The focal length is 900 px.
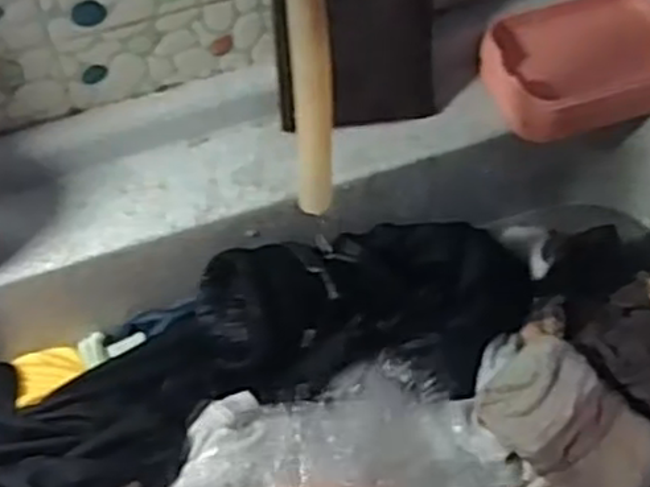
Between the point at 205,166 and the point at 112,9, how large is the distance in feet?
0.370

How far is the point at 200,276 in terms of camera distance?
591 millimetres

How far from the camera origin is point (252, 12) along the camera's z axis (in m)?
0.559

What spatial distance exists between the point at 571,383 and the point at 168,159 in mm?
288

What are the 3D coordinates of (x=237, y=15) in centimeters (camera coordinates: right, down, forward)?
(-5.4, -14.0, 55.8)

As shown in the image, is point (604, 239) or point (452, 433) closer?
point (452, 433)

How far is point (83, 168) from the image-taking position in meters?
0.579

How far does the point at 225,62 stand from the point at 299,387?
0.213 m

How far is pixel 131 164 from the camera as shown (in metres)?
0.584

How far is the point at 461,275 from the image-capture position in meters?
0.588

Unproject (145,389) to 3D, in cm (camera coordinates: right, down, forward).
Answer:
(-11.7, 9.6, 57.7)

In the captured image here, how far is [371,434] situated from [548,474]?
0.106 metres

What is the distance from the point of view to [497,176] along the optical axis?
0.623 m

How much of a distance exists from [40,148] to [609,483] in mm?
395

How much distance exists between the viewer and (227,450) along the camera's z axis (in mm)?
544

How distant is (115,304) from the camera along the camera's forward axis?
58.8 centimetres

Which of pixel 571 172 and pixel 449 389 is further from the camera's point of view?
pixel 571 172

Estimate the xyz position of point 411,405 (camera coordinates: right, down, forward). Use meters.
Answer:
(0.054, 0.102, 0.557)

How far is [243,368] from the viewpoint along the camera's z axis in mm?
558

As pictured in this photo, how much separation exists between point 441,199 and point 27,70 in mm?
288

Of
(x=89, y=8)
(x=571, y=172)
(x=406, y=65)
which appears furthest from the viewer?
(x=571, y=172)

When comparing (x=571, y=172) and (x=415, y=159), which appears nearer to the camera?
(x=415, y=159)

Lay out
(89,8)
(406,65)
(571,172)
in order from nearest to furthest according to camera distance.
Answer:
(89,8) < (406,65) < (571,172)
